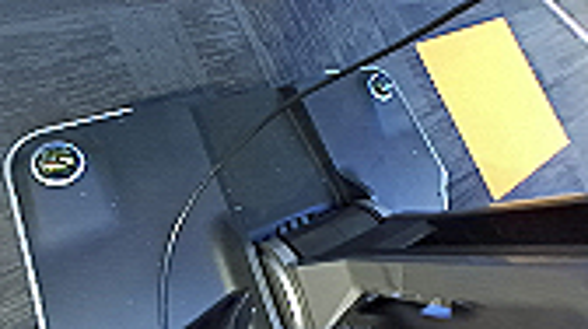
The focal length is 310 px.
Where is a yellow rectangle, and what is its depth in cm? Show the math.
Location: (481, 71)
Endpoints: (460, 33), (531, 170)
Apparent size = √((531 - 460)² + (170 - 33)²) = 154 px
Actual size ≈ 65.2 cm
Distance = focal length · actual size / apparent size = 310 · 65.2 / 154 = 131.2 cm
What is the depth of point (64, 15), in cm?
64.8
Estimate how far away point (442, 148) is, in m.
1.096
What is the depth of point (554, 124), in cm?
146.6
